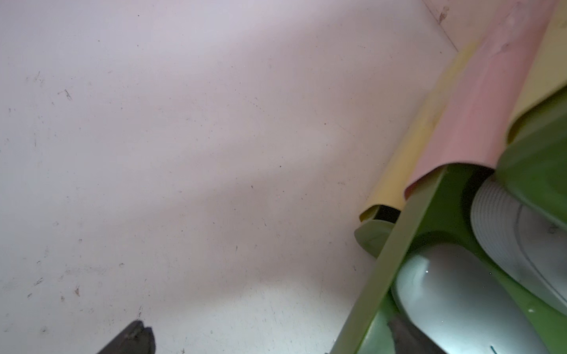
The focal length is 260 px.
the surface at (164, 205) further from lens than the surface at (256, 345)
Return a boolean.
true

Do you think the surface at (66, 301) or the surface at (412, 51) is closer to the camera?
Closer: the surface at (66, 301)

How far from the camera would you say the surface at (202, 180) is?
Roughly 262 mm from the viewpoint.

Is the surface at (215, 195) in excess of 140 mm from the lens? Return a boolean.
true

Quick one: depth of the surface at (343, 241)?
It's 254 mm away.

